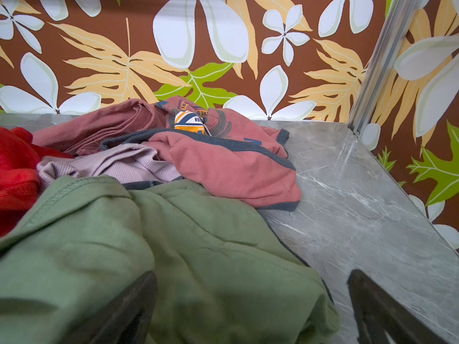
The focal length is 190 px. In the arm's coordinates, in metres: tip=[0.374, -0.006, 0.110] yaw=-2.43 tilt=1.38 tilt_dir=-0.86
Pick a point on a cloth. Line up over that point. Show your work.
Cloth: at (130, 162)
Spot straight below the gripper: (243, 342)
Error right in the image ≈ -0.133 m
Error up in the image ≈ 0.135 m
Image right, in the arm's axes = (cos(yaw), sin(yaw)) = (cos(-2.43), sin(-2.43)) = (-0.757, -0.653)
Image up, in the arm's axes = (-sin(yaw), cos(yaw)) = (0.653, -0.757)
Move = error right × image right + error up × image up = -0.133 × (-0.757, -0.653) + 0.135 × (0.653, -0.757) = (0.189, -0.015) m
Goal = tip + move = (0.374, -0.006) + (0.189, -0.015) = (0.563, -0.021) m
Distance to move = √(0.189² + (-0.015)²) = 0.190 m
Already lined up (within 0.02 m)? 0.190 ≥ 0.02, so no
